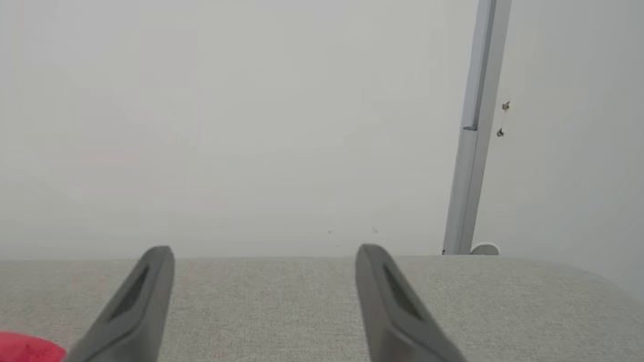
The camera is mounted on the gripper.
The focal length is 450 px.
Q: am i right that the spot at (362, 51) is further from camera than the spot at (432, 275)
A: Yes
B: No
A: A
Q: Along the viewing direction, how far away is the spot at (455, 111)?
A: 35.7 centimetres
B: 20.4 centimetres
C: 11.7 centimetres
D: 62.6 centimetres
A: D
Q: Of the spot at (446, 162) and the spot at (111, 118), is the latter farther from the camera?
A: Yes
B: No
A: B
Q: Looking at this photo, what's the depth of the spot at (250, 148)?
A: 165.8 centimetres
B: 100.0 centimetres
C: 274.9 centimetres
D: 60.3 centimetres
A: D
